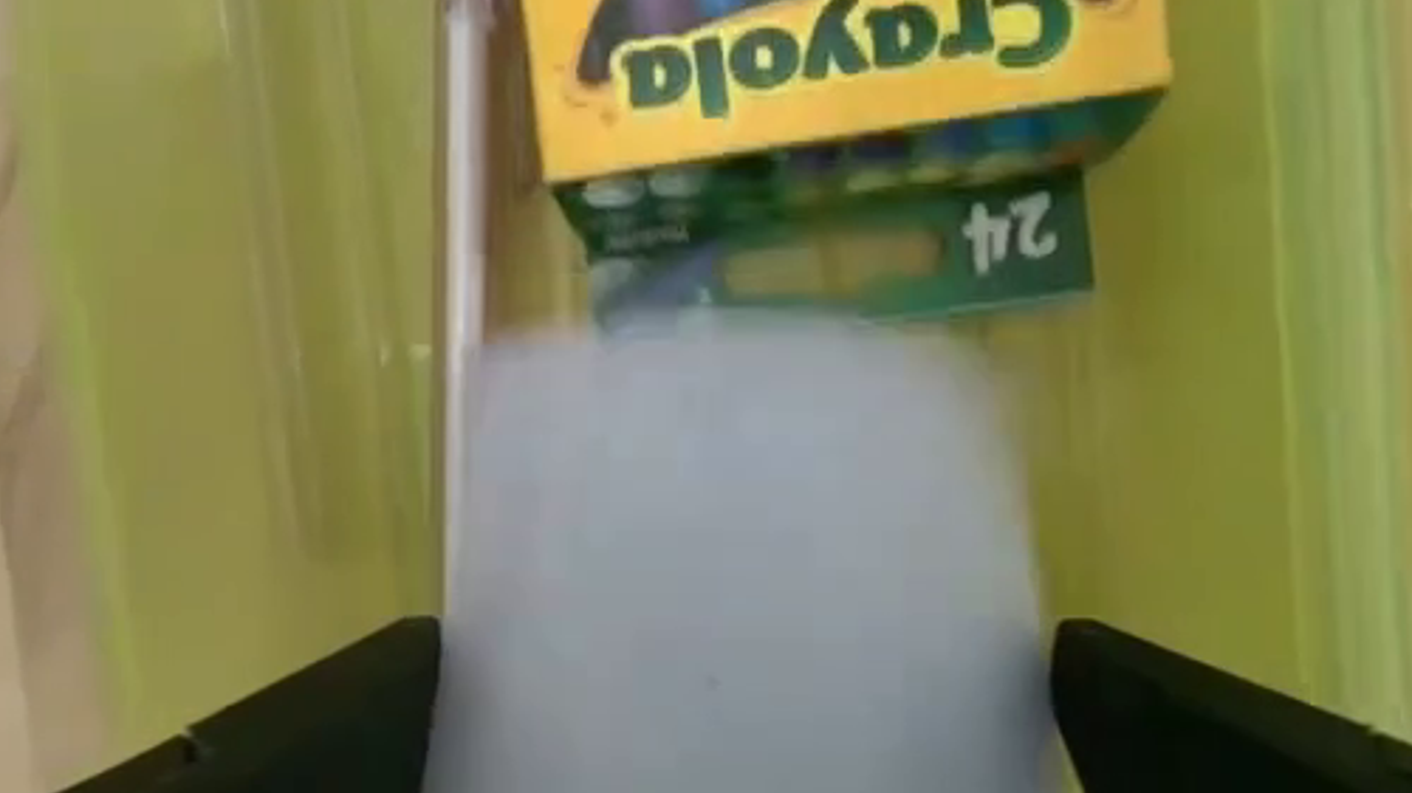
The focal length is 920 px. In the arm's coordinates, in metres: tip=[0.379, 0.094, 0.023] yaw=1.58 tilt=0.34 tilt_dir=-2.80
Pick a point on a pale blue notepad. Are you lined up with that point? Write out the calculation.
Pale blue notepad: pixel (735, 647)
Spot straight below the gripper: (759, 631)
Offset right in the picture ≈ -0.003 m
Offset up in the picture ≈ -0.002 m
Picture right, in the arm's axes = (cos(yaw), sin(yaw)) = (cos(1.58), sin(1.58)) = (-0.009, 1.000)
Picture up, in the arm's axes = (-sin(yaw), cos(yaw)) = (-1.000, -0.009)
Move = offset right · picture right + offset up · picture up = -0.003 · (-0.009, 1.000) + (-0.002) · (-1.000, -0.009) = (0.002, -0.003) m
Target = tip + move = (0.379, 0.094) + (0.002, -0.003) = (0.381, 0.091) m
Distance to move = √(0.002² + (-0.003)²) = 0.004 m
Lined up (within 0.02 m)? 0.004 < 0.02, so yes
